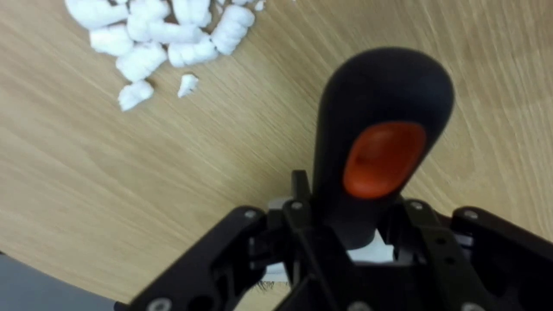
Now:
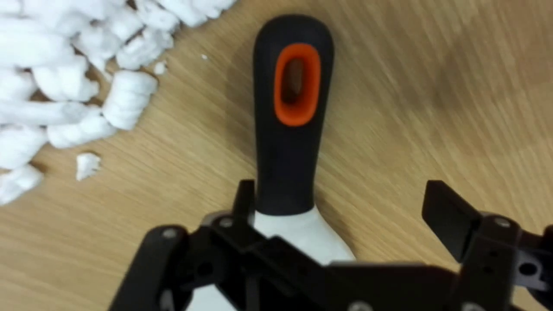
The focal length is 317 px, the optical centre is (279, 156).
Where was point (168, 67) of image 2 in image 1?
[265, 5]
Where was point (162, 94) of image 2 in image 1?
[255, 29]
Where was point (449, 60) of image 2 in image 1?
[481, 17]
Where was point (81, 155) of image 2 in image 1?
[185, 76]
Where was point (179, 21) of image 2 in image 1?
out of view
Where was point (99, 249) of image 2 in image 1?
[178, 163]
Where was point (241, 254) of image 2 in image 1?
on the gripper
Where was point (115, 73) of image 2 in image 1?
[226, 7]
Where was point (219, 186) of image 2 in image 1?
[282, 115]
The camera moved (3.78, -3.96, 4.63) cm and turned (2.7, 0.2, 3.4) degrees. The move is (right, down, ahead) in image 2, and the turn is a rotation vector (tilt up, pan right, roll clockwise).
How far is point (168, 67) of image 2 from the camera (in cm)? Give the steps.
Match in image 1: (265, 5)
Lens distortion: small
With the camera's turn undone = (265, 5) rotated by (-2.7, -0.2, -3.4) degrees = (256, 24)
Shift in x = 256 - 168 = 88 px
Pixels from centre = 256 - 279 = -23 px
Depth = (focal length * move right - pixels from centre * move ahead) / shift = (317 * 3.78 - (-23) * 4.63) / 88 = (1198.26 - (-106.49)) / 88 = 1304.75 / 88 = 14.8 cm
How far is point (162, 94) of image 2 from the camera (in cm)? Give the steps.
Match in image 1: (255, 29)
Lens distortion: small
With the camera's turn undone = (255, 29) rotated by (-2.7, -0.2, -3.4) degrees = (247, 48)
Shift in x = 247 - 162 = 85 px
Pixels from centre = 247 - 279 = -32 px
Depth = (focal length * move right - pixels from centre * move ahead) / shift = (317 * 3.78 - (-32) * 4.63) / 85 = (1198.26 - (-148.16)) / 85 = 1346.42 / 85 = 15.8 cm
